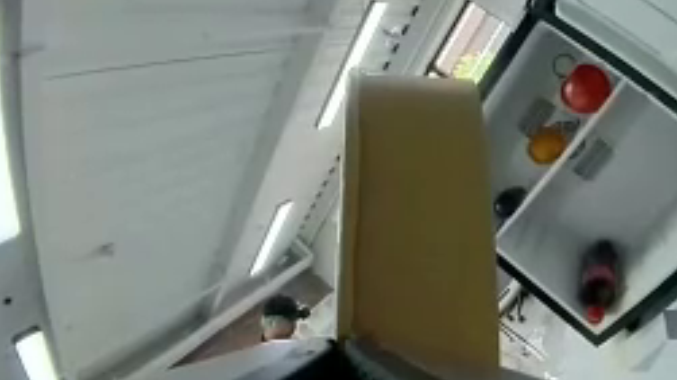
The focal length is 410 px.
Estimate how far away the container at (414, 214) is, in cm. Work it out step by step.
True size ~ 4.5 cm
Edge pixels: (343, 222), (489, 222)
Size in the image = 489 - 343 = 146 px
Depth = focal length * true size / size in the image = 410 * 4.5 / 146 = 12.6 cm
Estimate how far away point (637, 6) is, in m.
0.398
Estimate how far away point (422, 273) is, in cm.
11.5
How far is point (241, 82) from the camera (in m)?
2.801
